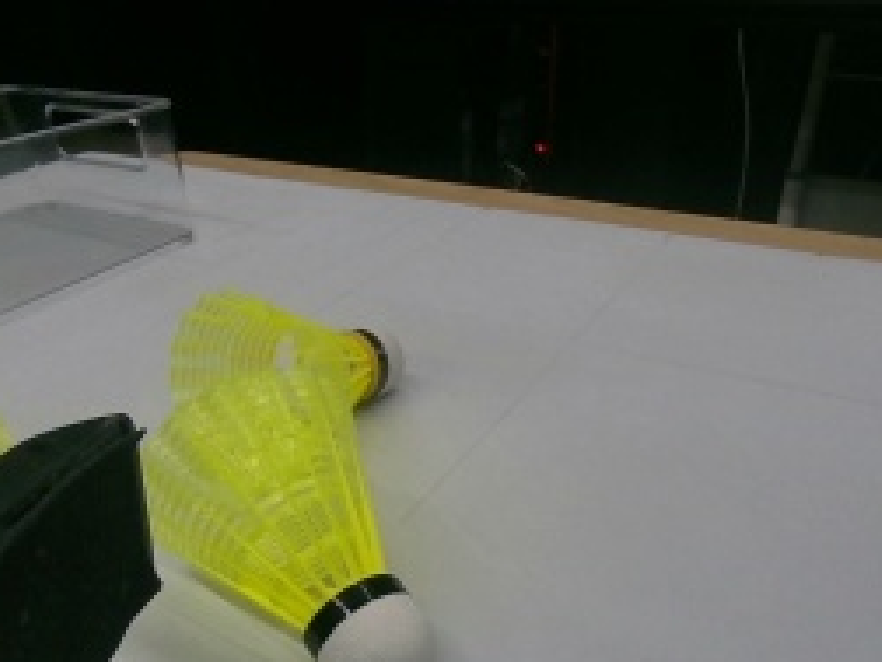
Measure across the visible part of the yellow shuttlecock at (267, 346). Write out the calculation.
Real size ≈ 7.9 cm
Opposite edges: (173, 343), (400, 352)
Apparent size = √((400 - 173)² + (352 - 343)²) = 227 px
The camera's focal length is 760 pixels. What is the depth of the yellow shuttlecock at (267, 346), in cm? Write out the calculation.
Distance from the camera = focal length × real size / apparent size = 760 × 7.9 / 227 = 26.4 cm
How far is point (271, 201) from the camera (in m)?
0.508
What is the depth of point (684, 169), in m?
1.185
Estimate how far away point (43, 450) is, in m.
0.076
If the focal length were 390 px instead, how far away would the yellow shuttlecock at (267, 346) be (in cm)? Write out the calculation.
Distance from the camera = focal length × real size / apparent size = 390 × 7.9 / 227 = 13.6 cm
